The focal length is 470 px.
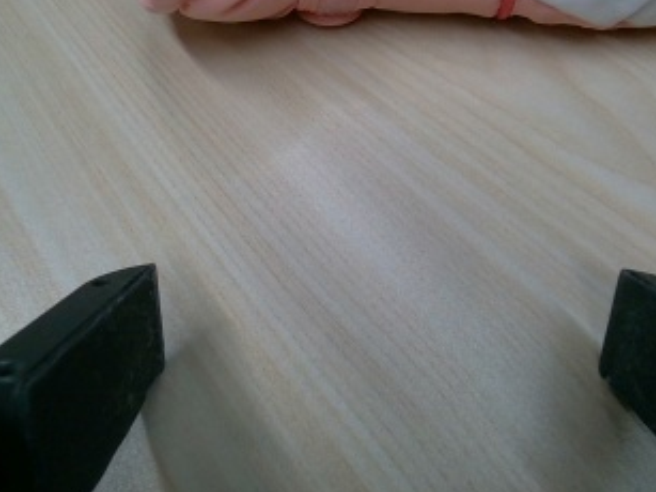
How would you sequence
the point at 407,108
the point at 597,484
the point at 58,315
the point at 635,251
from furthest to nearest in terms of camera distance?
the point at 407,108 → the point at 635,251 → the point at 597,484 → the point at 58,315

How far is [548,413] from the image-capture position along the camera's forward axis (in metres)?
0.092

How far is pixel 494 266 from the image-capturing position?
107mm

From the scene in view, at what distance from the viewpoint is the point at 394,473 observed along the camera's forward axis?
8.8cm

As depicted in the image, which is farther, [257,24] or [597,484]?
[257,24]

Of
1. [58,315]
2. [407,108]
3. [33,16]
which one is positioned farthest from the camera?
[33,16]

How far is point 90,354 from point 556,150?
0.117 m

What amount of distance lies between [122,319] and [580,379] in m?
0.088

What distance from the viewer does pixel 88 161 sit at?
0.124m

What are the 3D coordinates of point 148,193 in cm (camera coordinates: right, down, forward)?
(-4.6, -1.3, 11.8)

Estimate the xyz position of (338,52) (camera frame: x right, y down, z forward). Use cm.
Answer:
(0.3, -5.9, 14.1)

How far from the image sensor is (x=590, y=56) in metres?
0.139

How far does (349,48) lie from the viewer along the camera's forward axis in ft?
0.464

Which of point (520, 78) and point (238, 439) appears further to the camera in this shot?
point (520, 78)

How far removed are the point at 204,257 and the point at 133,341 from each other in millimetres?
39

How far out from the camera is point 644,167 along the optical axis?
4.70 inches

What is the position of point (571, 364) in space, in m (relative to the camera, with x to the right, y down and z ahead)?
(0.051, 0.025, 0.096)

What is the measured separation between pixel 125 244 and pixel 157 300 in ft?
0.127

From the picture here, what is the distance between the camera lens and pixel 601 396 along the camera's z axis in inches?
3.66

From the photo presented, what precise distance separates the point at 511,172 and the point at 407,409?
66 mm

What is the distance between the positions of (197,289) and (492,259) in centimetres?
6.8

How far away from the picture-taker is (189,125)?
0.129 meters

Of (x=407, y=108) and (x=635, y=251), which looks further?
(x=407, y=108)
